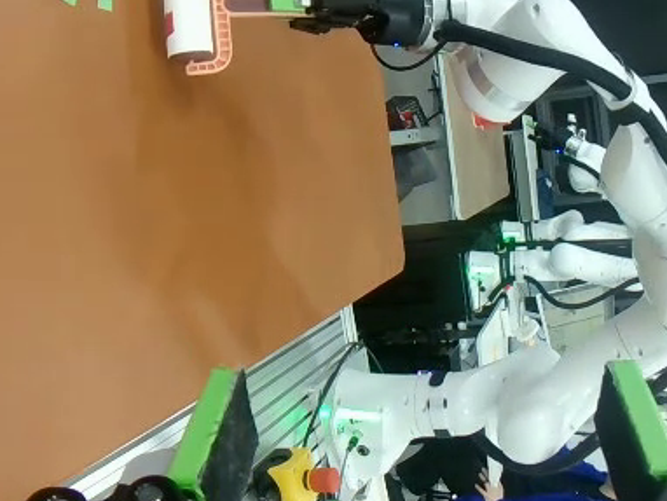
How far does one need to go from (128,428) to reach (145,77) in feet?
1.02

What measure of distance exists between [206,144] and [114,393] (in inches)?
11.01

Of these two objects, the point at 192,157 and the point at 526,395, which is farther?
the point at 526,395

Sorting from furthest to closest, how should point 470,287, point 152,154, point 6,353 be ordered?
1. point 470,287
2. point 152,154
3. point 6,353

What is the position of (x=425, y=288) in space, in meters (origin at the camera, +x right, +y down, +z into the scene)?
(0.298, 0.127, 2.059)

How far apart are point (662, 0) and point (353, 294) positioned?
3209 mm

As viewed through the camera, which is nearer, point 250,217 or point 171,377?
point 171,377

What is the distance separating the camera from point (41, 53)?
43.5cm

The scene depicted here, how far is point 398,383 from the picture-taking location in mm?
1049

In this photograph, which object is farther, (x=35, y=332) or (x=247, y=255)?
(x=247, y=255)

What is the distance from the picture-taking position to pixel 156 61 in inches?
22.39

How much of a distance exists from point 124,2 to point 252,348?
1.264ft

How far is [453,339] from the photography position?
2067 millimetres

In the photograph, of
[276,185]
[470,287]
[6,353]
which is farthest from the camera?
[470,287]

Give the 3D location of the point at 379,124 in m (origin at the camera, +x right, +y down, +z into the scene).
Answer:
(0.085, -0.236, 1.173)

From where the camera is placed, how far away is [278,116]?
0.80m

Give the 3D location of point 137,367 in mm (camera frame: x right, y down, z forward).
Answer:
(-169, 101, 521)

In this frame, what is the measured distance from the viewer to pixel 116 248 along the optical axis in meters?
0.51

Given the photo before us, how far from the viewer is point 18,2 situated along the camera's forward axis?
1.350 feet

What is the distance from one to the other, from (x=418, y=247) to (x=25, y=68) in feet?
5.57

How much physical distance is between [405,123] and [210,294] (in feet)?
5.65

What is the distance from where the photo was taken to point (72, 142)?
46.7 centimetres

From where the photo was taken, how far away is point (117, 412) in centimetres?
49.3
